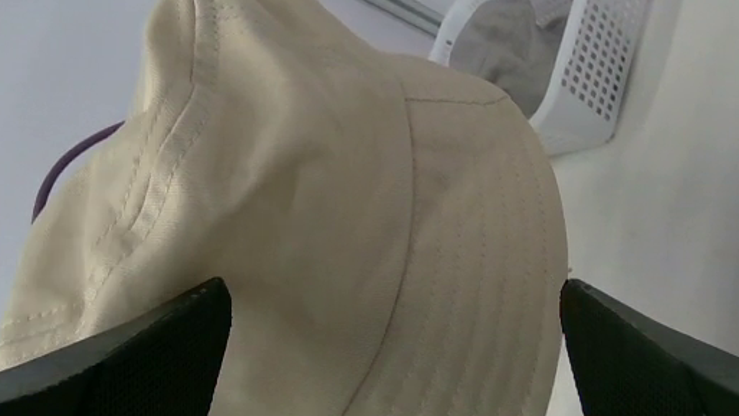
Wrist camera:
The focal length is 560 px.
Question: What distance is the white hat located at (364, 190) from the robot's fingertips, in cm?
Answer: 3

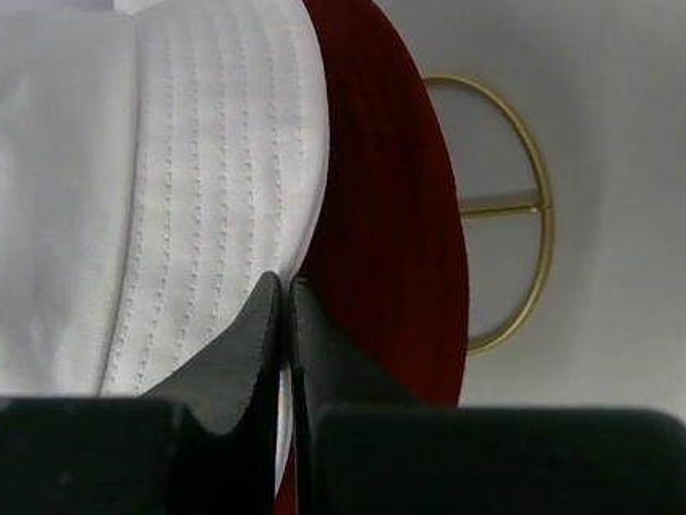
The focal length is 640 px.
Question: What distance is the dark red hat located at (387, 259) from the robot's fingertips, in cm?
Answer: 3

